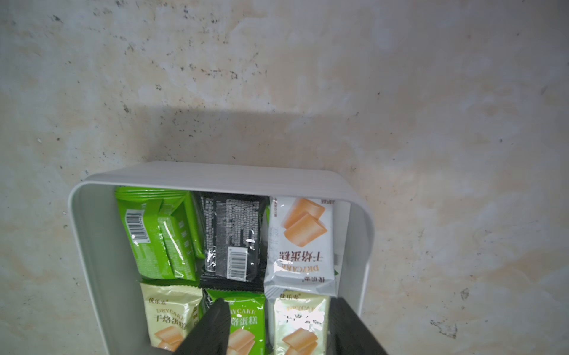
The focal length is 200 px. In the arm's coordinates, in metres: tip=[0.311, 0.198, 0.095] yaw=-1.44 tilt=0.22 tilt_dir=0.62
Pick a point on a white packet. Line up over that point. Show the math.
White packet: at (301, 242)
Where the gripper would land: (289, 240)
Gap right in the image ≈ 0.009 m
Gap up in the image ≈ 0.000 m
Image right, in the arm's axes = (cos(yaw), sin(yaw)) = (cos(-1.44), sin(-1.44)) = (0.130, -0.991)
Image up, in the arm's axes = (-sin(yaw), cos(yaw)) = (0.991, 0.130)
Move = gap right × image right + gap up × image up = 0.009 × (0.130, -0.991) + 0.000 × (0.991, 0.130) = (0.001, -0.009) m
Goal = tip + move = (0.311, 0.198) + (0.001, -0.009) = (0.312, 0.189) m
Distance to move = √(0.001² + (-0.009)²) = 0.009 m
Lined up before the move (within 0.02 m)? 0.009 < 0.02, so yes
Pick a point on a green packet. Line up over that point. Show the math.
Green packet: at (246, 343)
Where the gripper would land: (289, 240)
Gap right in the image ≈ -0.034 m
Gap up in the image ≈ -0.088 m
Image right, in the arm's axes = (cos(yaw), sin(yaw)) = (cos(-1.44), sin(-1.44)) = (0.130, -0.991)
Image up, in the arm's axes = (-sin(yaw), cos(yaw)) = (0.991, 0.130)
Move = gap right × image right + gap up × image up = -0.034 × (0.130, -0.991) + (-0.088) × (0.991, 0.130) = (-0.092, 0.022) m
Goal = tip + move = (0.311, 0.198) + (-0.092, 0.022) = (0.219, 0.220) m
Distance to move = √((-0.092)² + 0.022²) = 0.095 m
Lined up before the move (within 0.02 m)? 0.095 ≥ 0.02, so no
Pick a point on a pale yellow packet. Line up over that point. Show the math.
Pale yellow packet: at (170, 302)
Where the gripper would land: (289, 240)
Gap right in the image ≈ -0.096 m
Gap up in the image ≈ -0.057 m
Image right, in the arm's axes = (cos(yaw), sin(yaw)) = (cos(-1.44), sin(-1.44)) = (0.130, -0.991)
Image up, in the arm's axes = (-sin(yaw), cos(yaw)) = (0.991, 0.130)
Move = gap right × image right + gap up × image up = -0.096 × (0.130, -0.991) + (-0.057) × (0.991, 0.130) = (-0.069, 0.088) m
Goal = tip + move = (0.311, 0.198) + (-0.069, 0.088) = (0.242, 0.286) m
Distance to move = √((-0.069)² + 0.088²) = 0.112 m
Lined up before the move (within 0.02 m)? 0.112 ≥ 0.02, so no
